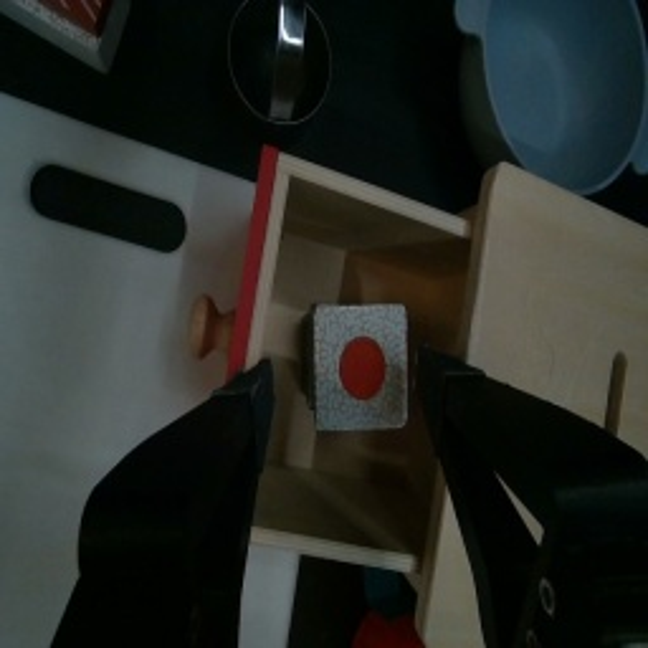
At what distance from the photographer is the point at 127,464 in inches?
3.18

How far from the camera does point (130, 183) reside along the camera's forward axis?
23.6 centimetres

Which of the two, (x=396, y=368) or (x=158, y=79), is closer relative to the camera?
(x=396, y=368)

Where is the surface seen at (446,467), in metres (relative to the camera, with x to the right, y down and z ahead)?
(0.037, 0.033, 0.121)

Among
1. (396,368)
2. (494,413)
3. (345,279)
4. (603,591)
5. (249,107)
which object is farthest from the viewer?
(345,279)

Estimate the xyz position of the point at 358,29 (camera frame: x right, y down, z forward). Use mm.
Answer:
(22, -155, 275)

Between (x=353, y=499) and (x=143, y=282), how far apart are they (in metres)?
0.156

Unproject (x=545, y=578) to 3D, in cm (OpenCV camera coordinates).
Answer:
(4.2, 3.7, 7.6)

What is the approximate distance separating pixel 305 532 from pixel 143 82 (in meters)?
0.217

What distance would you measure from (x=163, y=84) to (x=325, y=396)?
0.181 meters

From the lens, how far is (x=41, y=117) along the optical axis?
8.85 inches

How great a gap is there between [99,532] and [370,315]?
0.124m

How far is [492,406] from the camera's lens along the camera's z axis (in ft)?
0.317

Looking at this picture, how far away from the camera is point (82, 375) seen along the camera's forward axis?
0.229 metres

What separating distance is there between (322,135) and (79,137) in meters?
0.147

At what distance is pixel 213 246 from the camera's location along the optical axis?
9.77 inches

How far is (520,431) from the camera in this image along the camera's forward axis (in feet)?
0.280

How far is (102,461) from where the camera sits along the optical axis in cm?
23.2

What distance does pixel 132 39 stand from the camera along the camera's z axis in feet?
0.778

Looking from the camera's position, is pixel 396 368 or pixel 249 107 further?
pixel 249 107

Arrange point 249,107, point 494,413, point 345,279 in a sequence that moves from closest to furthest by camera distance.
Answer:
point 494,413, point 249,107, point 345,279
